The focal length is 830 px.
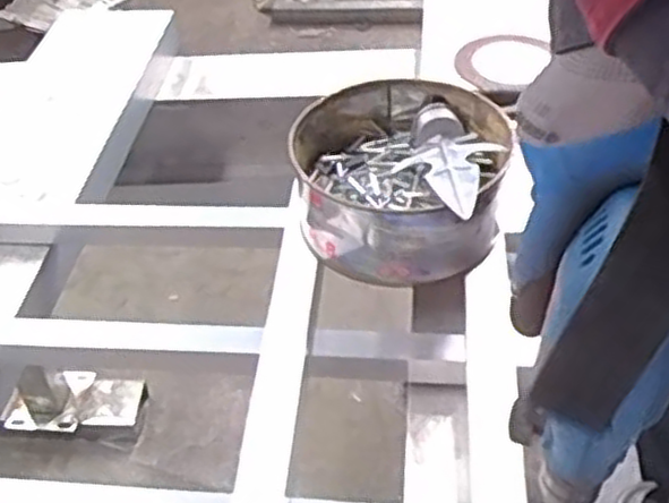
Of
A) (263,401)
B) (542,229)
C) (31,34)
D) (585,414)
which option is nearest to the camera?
(585,414)

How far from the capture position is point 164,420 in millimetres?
1377

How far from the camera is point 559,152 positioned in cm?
34.2

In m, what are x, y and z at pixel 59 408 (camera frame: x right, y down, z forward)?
(-0.453, 0.259, 1.344)

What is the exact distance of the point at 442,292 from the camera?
25.35 inches

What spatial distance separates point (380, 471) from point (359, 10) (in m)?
1.47

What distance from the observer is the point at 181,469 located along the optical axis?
1350 mm

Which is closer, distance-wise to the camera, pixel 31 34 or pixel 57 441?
pixel 57 441

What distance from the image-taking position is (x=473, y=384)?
1.801ft

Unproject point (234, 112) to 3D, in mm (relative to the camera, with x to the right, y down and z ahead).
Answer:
(-119, -165, 980)

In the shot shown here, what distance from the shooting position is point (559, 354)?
0.31m

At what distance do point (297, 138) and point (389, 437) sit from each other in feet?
2.70

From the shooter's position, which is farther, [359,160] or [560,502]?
[359,160]

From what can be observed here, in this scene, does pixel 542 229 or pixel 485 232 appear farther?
pixel 485 232

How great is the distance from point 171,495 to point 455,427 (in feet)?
0.64

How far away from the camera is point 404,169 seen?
0.65m

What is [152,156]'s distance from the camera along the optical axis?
1.02 meters

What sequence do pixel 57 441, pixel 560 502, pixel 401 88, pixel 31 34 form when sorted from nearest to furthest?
pixel 560 502 < pixel 401 88 < pixel 57 441 < pixel 31 34

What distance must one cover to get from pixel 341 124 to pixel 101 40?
18.64 inches

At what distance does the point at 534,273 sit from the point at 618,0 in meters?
0.18

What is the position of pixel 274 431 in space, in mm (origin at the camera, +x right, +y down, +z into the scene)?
(-38, 114, 524)

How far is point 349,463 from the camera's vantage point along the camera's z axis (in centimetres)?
130.0

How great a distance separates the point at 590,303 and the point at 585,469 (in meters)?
0.12
